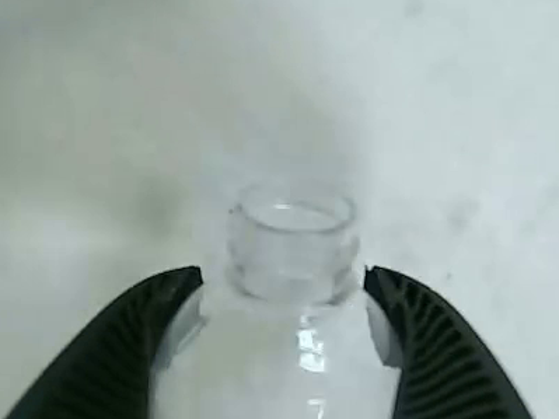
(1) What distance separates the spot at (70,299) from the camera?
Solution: approx. 0.144 m
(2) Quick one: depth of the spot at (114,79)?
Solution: approx. 0.128 m
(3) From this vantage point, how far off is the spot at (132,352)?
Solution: approx. 0.105 m
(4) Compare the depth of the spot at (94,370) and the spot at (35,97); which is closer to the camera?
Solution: the spot at (94,370)
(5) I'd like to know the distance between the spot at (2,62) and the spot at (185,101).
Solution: approx. 0.036 m
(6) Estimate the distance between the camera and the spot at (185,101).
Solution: approx. 0.129 m
